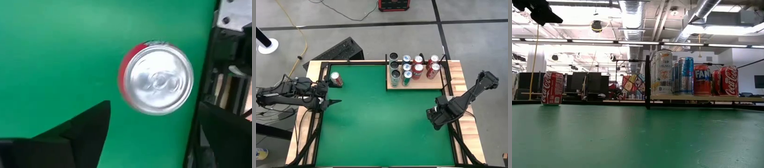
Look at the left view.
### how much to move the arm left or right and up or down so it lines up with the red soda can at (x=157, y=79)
The move is 0.001 m to the right and 0.014 m up.

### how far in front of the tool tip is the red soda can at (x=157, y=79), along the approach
Approx. 0.019 m.

